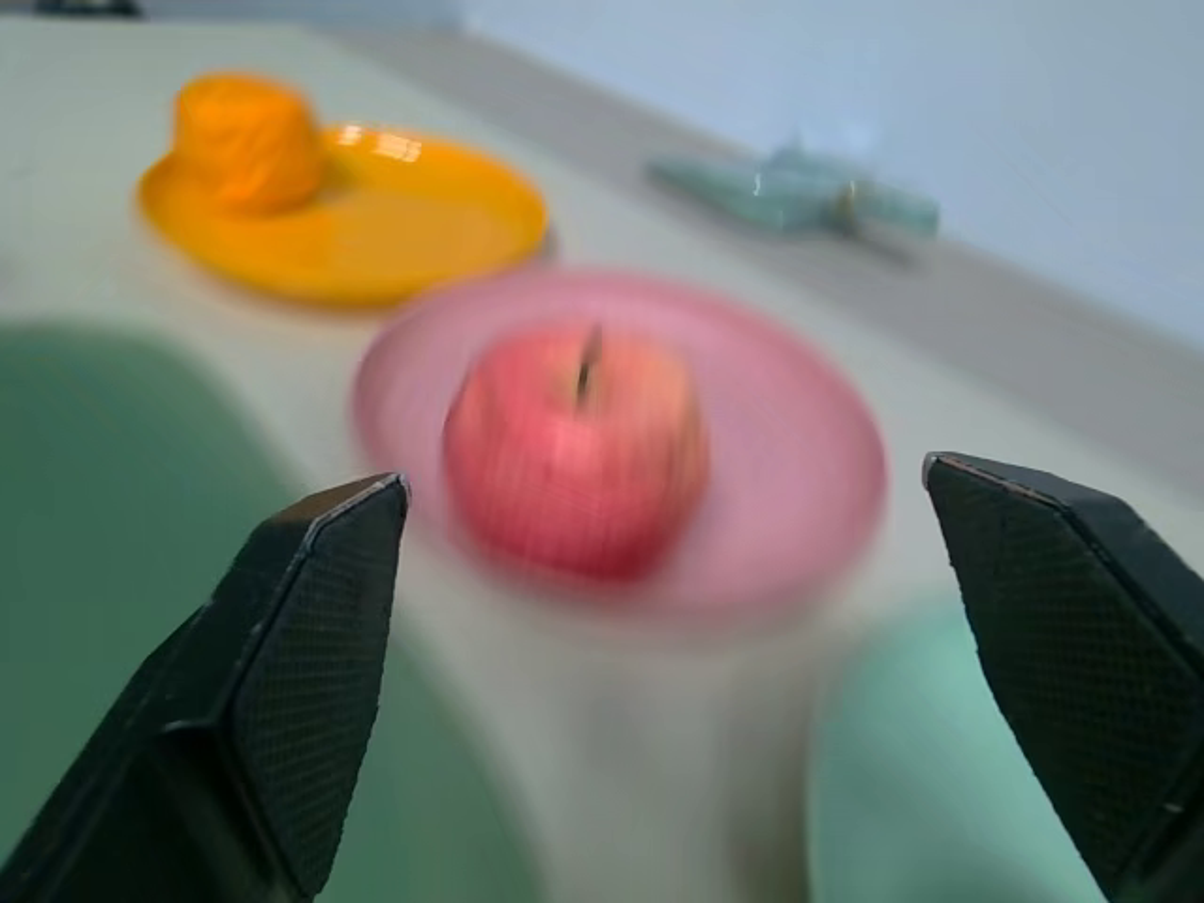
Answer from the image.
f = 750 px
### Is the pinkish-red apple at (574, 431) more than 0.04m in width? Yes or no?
Yes

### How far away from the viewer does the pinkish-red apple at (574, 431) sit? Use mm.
It's roughly 190mm from the lens.

